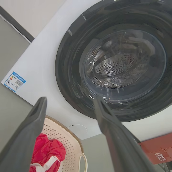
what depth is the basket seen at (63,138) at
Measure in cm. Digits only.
56.4
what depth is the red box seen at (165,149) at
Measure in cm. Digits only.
110.3
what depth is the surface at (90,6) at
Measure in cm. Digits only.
31.4
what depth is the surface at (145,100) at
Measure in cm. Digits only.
49.9
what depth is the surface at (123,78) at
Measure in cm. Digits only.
50.9
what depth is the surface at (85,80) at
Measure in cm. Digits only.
48.1
